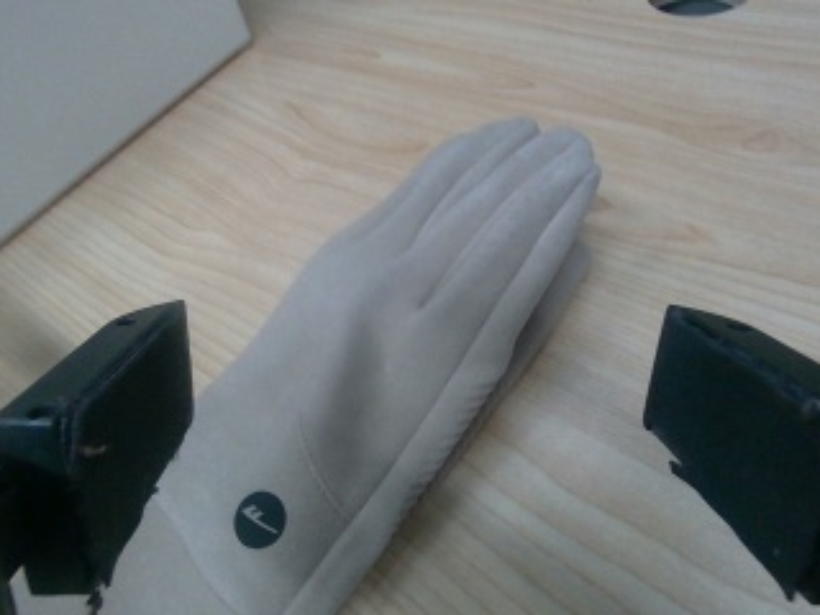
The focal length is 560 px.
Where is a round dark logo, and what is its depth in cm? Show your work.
Pixel: (260, 513)
Endpoints: (260, 493), (260, 547)
Size in pixels = 547 - 493 = 54 px
Actual size ≈ 1.5 cm
Distance = focal length × actual size / size in pixels = 560 × 1.5 / 54 = 15.6 cm
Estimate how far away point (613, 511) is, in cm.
16.2
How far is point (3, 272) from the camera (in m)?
0.288
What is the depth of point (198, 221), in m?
0.279
